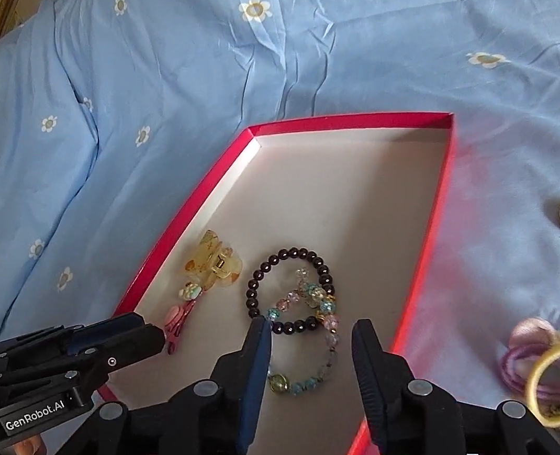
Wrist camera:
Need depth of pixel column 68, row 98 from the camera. Around 0.665 meters.
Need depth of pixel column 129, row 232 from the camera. Around 0.367 meters.
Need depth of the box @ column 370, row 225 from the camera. Around 0.209 meters.
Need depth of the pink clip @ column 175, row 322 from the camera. Around 0.220 meters.
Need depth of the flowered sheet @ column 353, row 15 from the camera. Around 0.362 meters.
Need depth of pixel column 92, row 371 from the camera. Around 0.128 meters.
